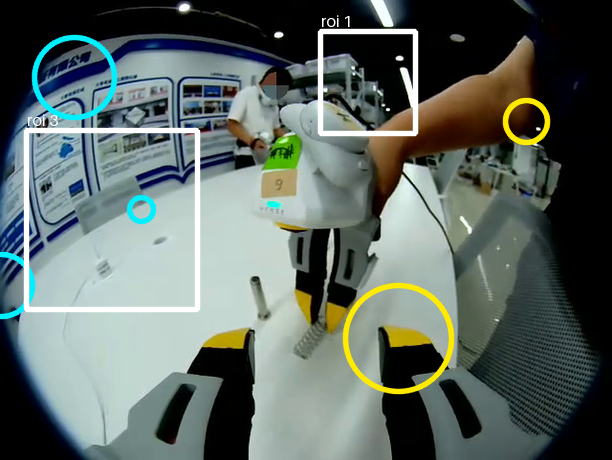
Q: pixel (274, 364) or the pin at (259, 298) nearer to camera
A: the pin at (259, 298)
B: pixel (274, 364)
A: B: pixel (274, 364)
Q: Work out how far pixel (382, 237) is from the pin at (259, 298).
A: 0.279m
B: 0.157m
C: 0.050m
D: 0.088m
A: A: 0.279m
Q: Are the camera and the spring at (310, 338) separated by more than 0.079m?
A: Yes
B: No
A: A: Yes
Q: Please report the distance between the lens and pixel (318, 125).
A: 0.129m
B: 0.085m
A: B: 0.085m
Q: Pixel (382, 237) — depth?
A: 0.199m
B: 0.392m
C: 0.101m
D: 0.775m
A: B: 0.392m
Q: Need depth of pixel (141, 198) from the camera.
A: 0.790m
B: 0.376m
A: A: 0.790m
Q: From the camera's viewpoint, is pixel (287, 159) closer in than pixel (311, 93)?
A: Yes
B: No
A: A: Yes
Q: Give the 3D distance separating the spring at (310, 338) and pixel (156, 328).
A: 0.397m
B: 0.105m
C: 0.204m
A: C: 0.204m
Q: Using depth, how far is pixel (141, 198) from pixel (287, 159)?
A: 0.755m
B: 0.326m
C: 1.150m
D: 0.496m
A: C: 1.150m
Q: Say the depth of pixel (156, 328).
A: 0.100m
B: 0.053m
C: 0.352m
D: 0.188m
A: D: 0.188m
